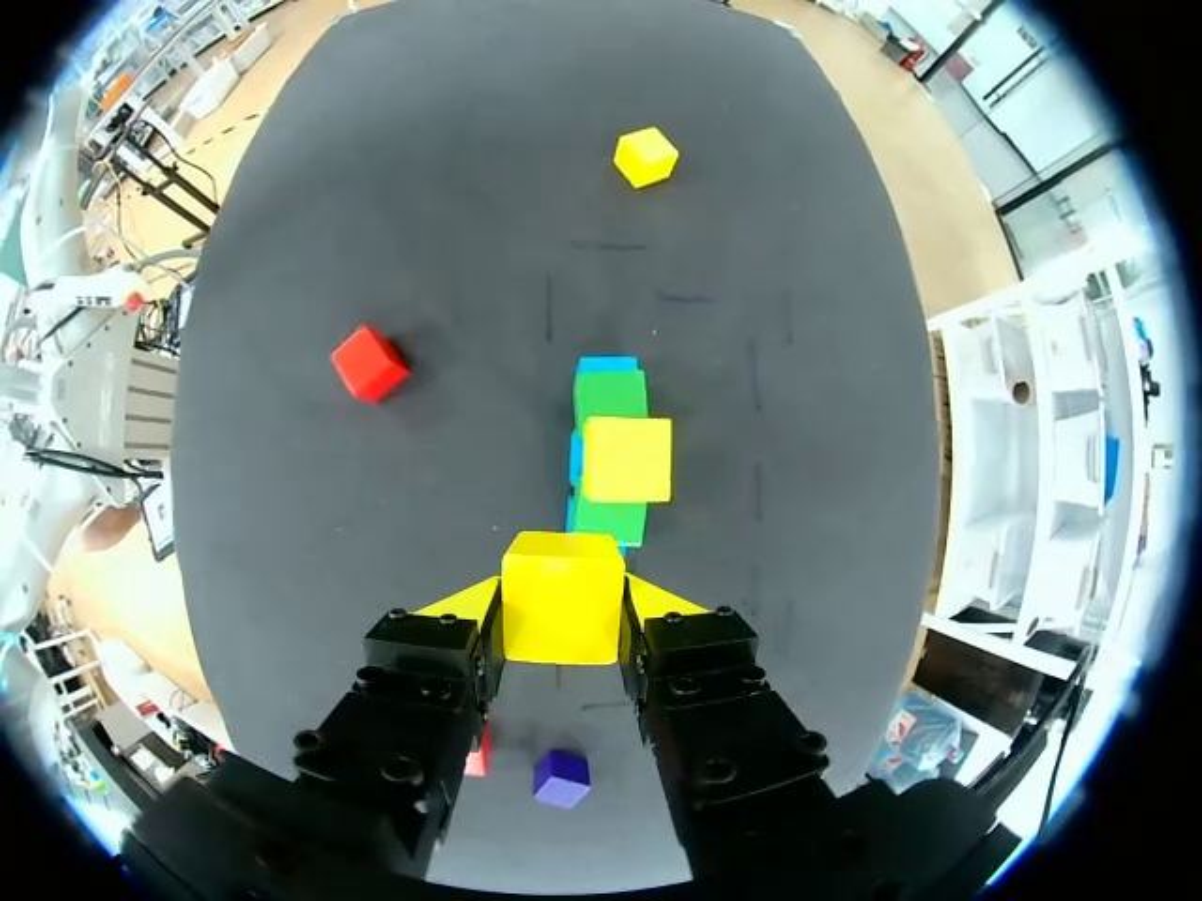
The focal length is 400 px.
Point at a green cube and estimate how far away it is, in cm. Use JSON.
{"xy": [598, 393], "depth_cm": 17.1}
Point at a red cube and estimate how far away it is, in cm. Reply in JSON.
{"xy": [369, 365], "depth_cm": 19.3}
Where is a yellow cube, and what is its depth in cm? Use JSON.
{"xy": [645, 158], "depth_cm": 21.1}
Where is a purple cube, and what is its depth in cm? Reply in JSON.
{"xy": [560, 774], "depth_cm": 19.0}
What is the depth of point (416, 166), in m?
0.230
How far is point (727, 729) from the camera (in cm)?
5.1
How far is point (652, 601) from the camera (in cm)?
8.9
